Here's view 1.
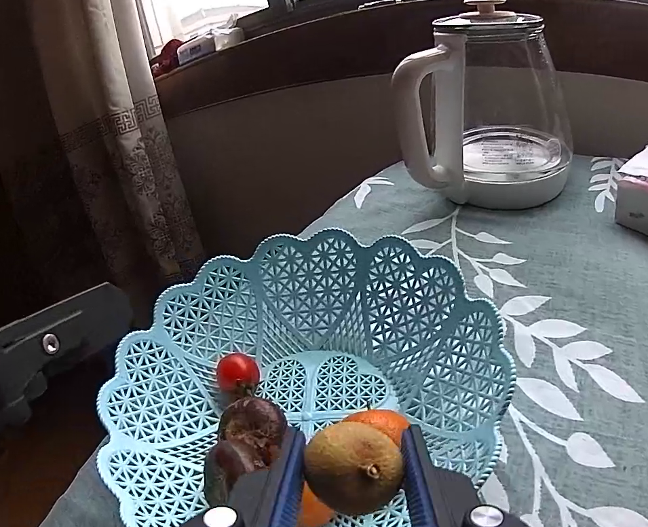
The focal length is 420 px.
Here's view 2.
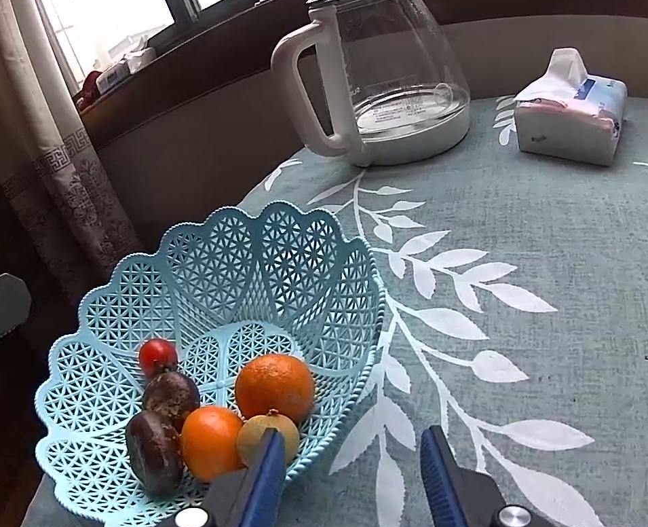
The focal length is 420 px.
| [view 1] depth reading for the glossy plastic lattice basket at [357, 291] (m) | 0.27 |
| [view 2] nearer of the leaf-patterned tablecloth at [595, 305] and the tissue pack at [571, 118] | leaf-patterned tablecloth |
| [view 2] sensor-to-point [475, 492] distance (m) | 0.08 |
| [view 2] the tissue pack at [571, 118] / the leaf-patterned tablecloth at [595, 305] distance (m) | 0.19 |
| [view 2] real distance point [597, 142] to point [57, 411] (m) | 0.44 |
